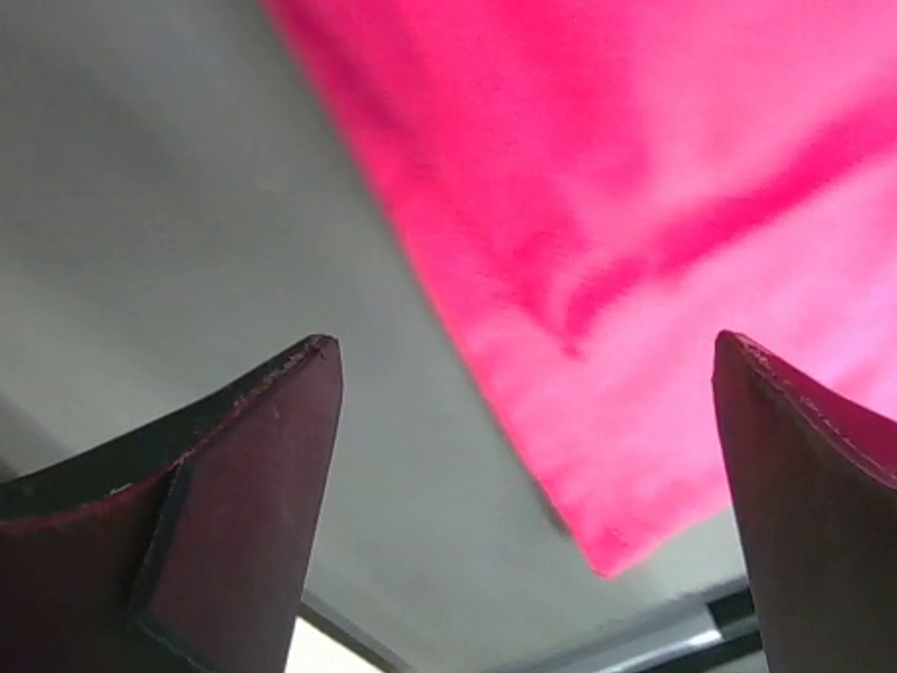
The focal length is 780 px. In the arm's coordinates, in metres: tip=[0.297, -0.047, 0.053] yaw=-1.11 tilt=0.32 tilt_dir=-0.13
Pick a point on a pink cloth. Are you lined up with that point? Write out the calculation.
Pink cloth: pixel (678, 60)
Where the gripper would land: (498, 253)
Error right in the image ≈ 0.038 m
Error up in the image ≈ 0.043 m
Image right, in the arm's axes = (cos(yaw), sin(yaw)) = (cos(-1.11), sin(-1.11)) = (0.445, -0.896)
Image up, in the arm's axes = (-sin(yaw), cos(yaw)) = (0.896, 0.445)
Move = error right × image right + error up × image up = 0.038 × (0.445, -0.896) + 0.043 × (0.896, 0.445) = (0.055, -0.015) m
Target = tip + move = (0.297, -0.047) + (0.055, -0.015) = (0.352, -0.062) m
Distance to move = √(0.055² + (-0.015)²) = 0.057 m
Lined up (within 0.02 m)? 0.057 ≥ 0.02, so no
